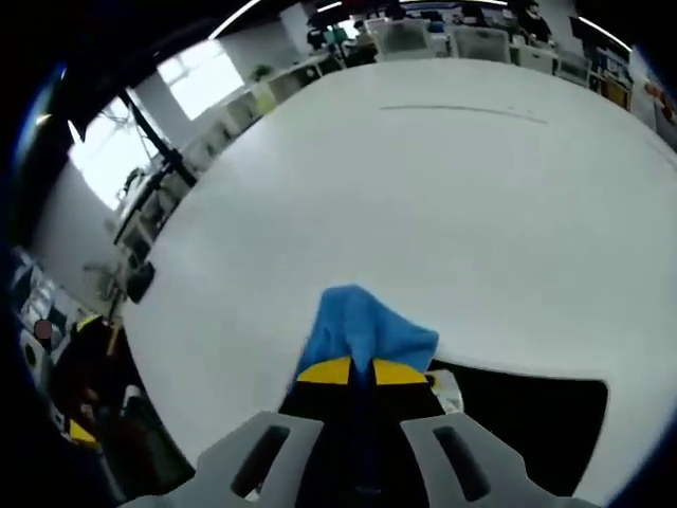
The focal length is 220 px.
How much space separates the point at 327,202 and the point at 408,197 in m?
0.085

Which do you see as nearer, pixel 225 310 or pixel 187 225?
pixel 225 310

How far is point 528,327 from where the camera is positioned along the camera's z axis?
10.7 centimetres

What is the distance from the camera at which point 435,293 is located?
0.144 m

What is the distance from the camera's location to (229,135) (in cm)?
371.9

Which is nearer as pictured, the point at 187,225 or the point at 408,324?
the point at 408,324

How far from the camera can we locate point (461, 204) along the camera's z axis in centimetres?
17.5

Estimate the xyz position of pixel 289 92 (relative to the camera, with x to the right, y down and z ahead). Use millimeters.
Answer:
(-1076, -2944, 3060)

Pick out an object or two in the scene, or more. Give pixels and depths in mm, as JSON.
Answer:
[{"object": "blue cloth", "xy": [364, 326], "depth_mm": 110}, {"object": "table", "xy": [424, 191], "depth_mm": 197}]

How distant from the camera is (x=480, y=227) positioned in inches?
6.21

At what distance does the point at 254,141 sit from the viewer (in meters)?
0.474

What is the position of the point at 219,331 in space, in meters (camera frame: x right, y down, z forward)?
(-0.128, 0.073, 0.184)

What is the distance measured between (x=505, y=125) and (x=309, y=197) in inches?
11.83

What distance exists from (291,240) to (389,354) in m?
0.150

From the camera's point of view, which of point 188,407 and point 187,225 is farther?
point 187,225

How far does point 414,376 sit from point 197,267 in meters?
0.297

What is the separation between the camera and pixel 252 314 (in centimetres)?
18.3

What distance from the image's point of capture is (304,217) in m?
0.229
